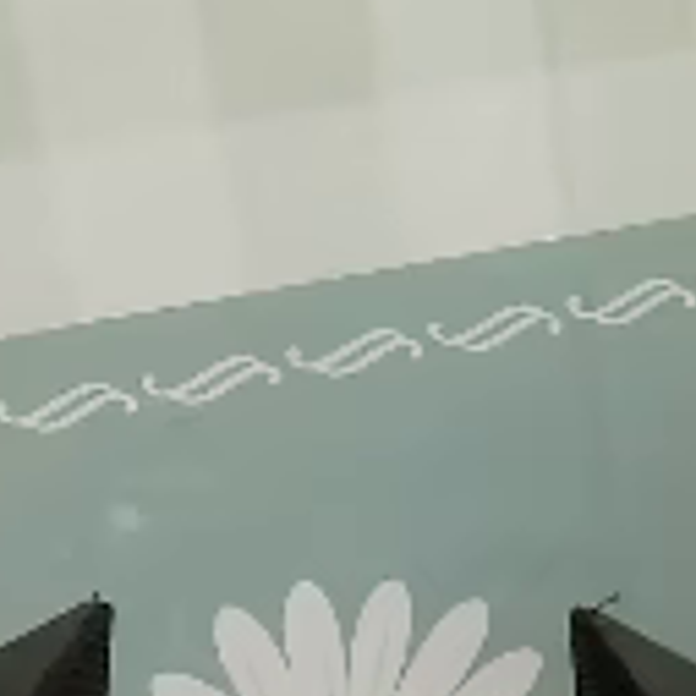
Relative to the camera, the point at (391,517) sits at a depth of 321 millimetres.
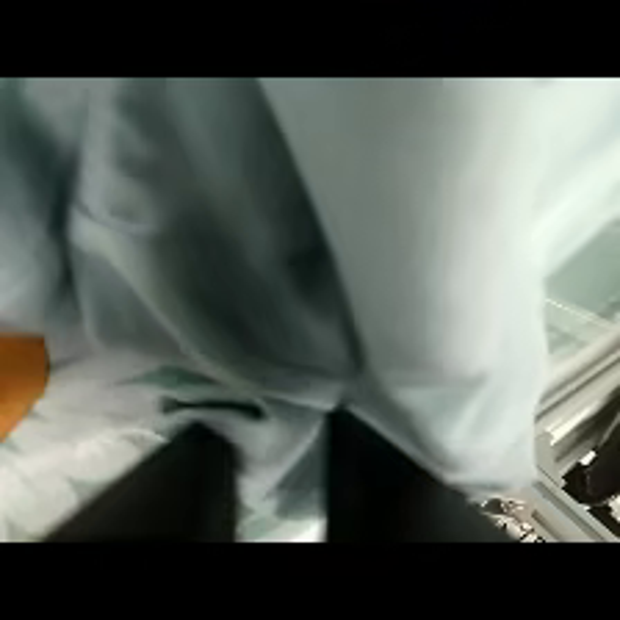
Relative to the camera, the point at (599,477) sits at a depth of 582 millimetres.
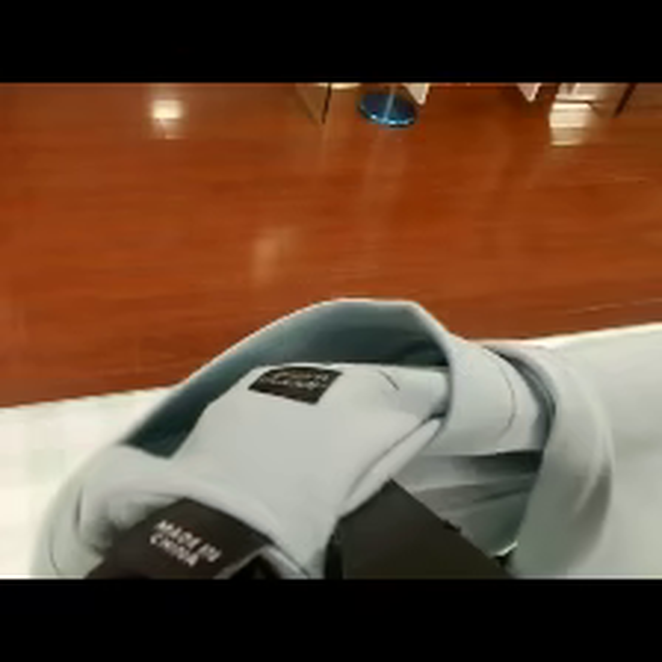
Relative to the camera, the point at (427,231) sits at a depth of 2114 millimetres.
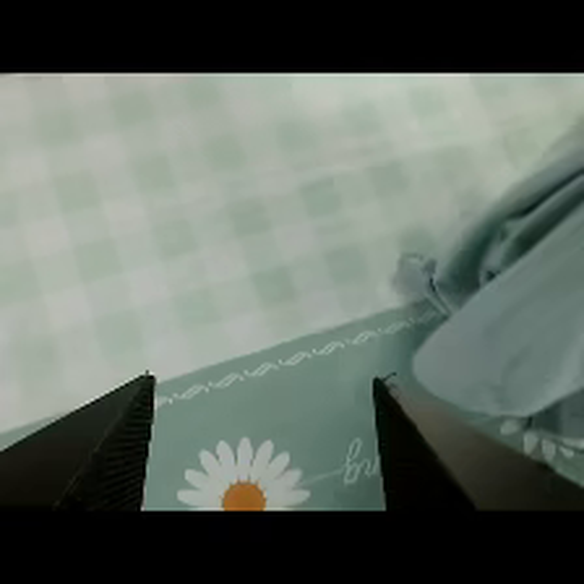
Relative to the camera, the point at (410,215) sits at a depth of 656 millimetres.
